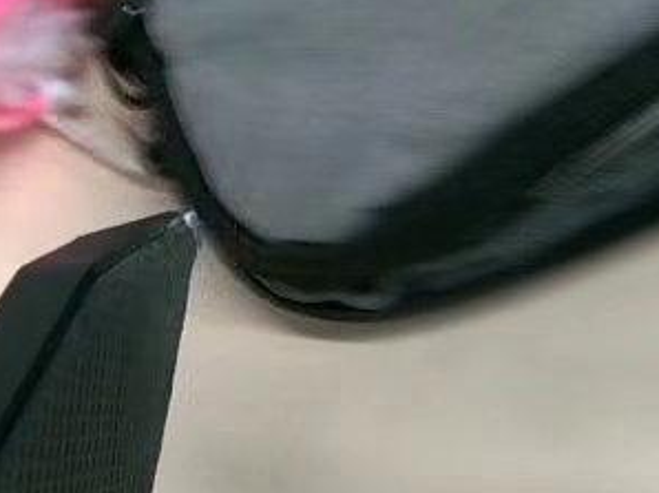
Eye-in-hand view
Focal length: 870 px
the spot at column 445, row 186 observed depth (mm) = 150
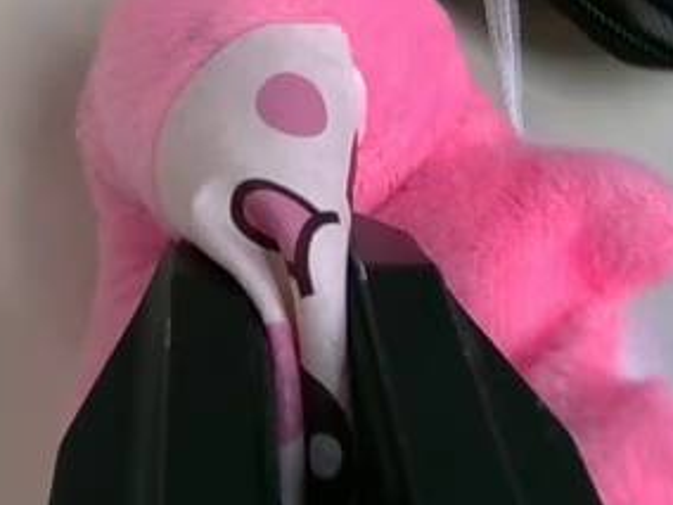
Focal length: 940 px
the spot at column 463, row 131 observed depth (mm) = 116
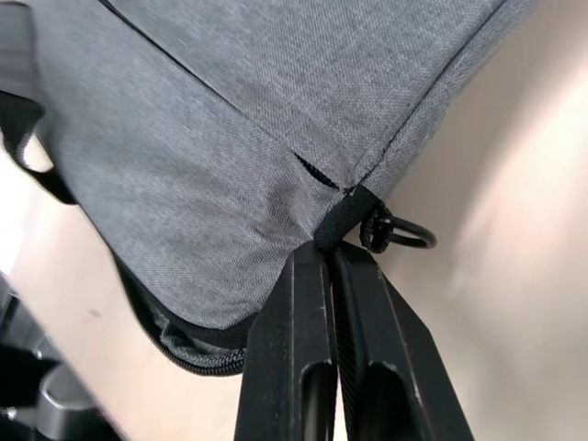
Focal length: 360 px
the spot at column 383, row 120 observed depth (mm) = 83
